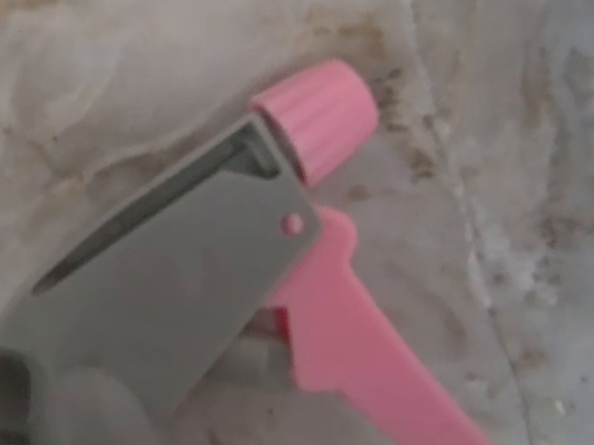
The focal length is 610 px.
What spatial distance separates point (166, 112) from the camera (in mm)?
98

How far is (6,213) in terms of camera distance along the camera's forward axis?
0.09 meters

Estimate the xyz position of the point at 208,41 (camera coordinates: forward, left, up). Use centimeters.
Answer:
(9.8, 1.5, 2.8)

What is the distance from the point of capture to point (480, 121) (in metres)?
0.12

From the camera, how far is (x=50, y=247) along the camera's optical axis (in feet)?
0.31

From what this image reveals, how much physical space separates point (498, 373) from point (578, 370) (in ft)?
0.06

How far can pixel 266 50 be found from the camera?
10.3 centimetres

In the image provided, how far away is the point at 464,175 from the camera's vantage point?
0.12 metres

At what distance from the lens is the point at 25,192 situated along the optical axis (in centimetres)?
9.1

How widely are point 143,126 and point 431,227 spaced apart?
55 millimetres

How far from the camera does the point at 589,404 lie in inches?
5.56

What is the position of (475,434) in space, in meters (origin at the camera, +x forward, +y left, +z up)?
(0.118, -0.028, -0.033)

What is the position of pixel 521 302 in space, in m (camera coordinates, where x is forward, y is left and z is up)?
(0.131, -0.039, -0.013)

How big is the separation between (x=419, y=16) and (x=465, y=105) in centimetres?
1.7

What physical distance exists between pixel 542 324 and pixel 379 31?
6.1 centimetres

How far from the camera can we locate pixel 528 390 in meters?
0.14
